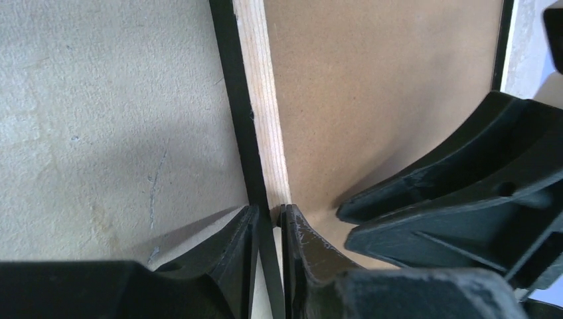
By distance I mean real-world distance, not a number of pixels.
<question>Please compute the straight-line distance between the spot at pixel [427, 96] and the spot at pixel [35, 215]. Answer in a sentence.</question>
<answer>The direct distance between the spot at pixel [427, 96] and the spot at pixel [35, 215] works out to 25.9 cm.</answer>
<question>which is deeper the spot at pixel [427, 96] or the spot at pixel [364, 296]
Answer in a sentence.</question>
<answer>Of the spot at pixel [427, 96] and the spot at pixel [364, 296], the more distant from the viewpoint is the spot at pixel [427, 96].</answer>
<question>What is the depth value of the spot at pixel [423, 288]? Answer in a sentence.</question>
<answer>The camera depth at the spot at pixel [423, 288] is 3.1 cm.</answer>
